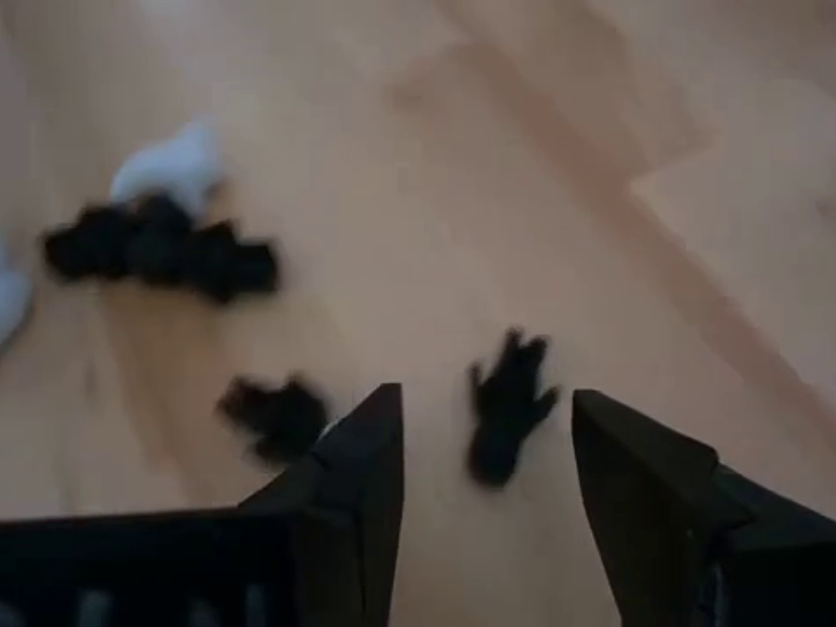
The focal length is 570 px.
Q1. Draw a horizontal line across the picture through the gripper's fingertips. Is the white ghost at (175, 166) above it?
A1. yes

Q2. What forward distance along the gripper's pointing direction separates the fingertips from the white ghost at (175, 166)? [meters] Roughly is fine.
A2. 0.06

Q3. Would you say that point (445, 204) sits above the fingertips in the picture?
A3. yes

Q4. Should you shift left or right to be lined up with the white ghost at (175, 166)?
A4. left

